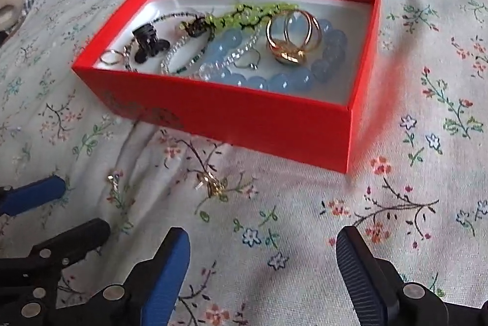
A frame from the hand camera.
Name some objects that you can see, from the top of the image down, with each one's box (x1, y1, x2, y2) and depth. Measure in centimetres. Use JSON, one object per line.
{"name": "gold ring", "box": [266, 9, 322, 66], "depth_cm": 14.4}
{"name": "blue bead bracelet", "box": [203, 18, 348, 93], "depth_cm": 13.8}
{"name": "black hair clip", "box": [132, 23, 170, 64], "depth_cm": 17.4}

